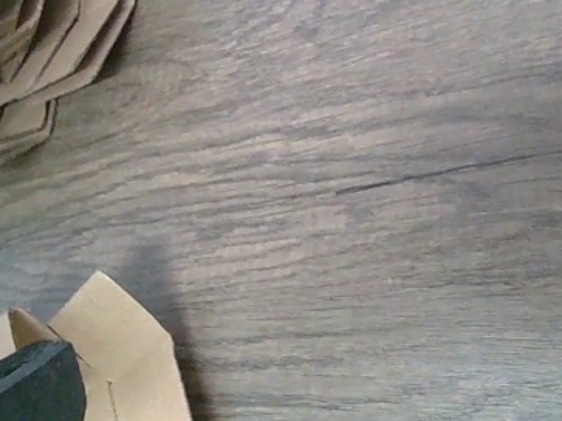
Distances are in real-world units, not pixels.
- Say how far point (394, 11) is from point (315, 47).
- 0.039 m
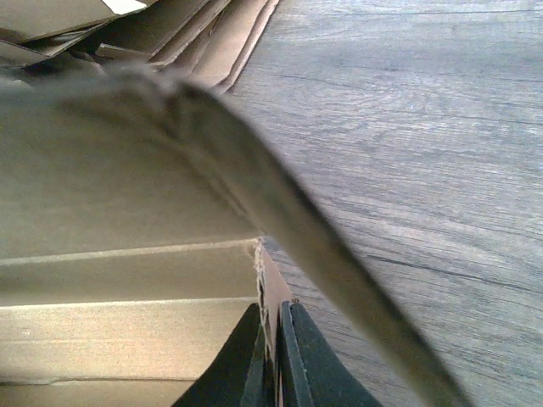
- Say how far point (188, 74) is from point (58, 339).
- 0.224 m
